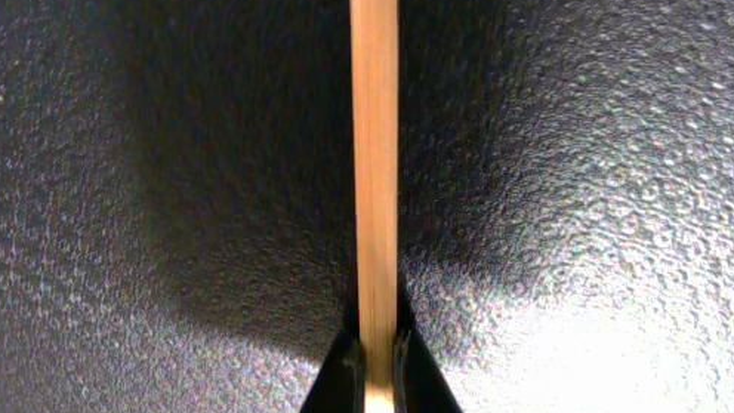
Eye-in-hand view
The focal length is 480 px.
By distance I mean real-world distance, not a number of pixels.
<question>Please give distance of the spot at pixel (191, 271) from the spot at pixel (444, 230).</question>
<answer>~5.1 cm</answer>
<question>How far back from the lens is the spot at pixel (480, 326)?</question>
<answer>~9.2 cm</answer>
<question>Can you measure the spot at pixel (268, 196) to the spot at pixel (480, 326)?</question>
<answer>~4.7 cm</answer>
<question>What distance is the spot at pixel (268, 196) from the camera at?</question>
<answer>~8.8 cm</answer>
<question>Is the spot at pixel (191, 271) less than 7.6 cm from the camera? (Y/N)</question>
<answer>N</answer>
